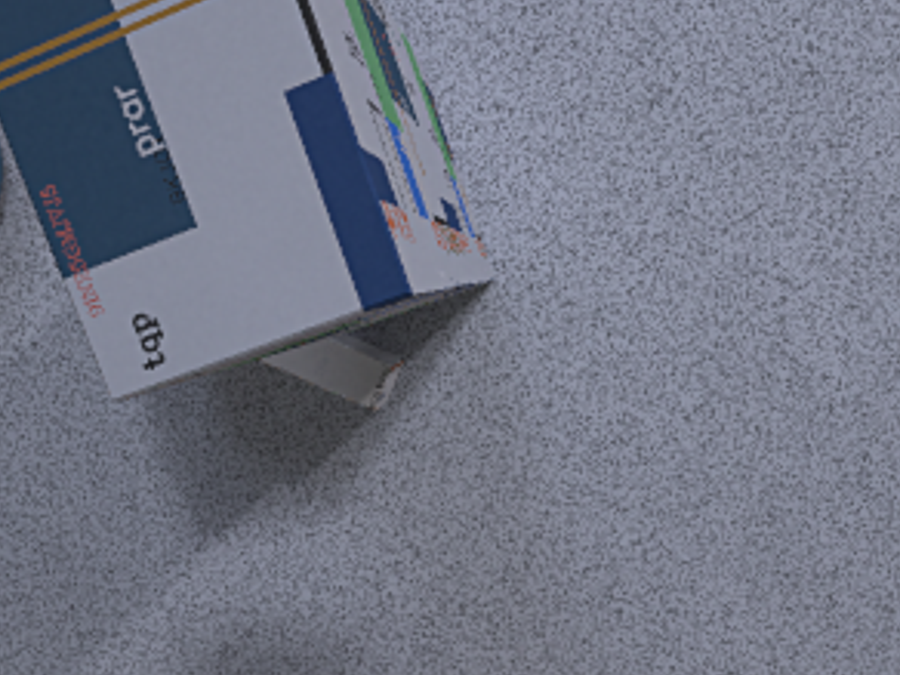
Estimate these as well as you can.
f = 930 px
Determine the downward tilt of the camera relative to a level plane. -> 83°.
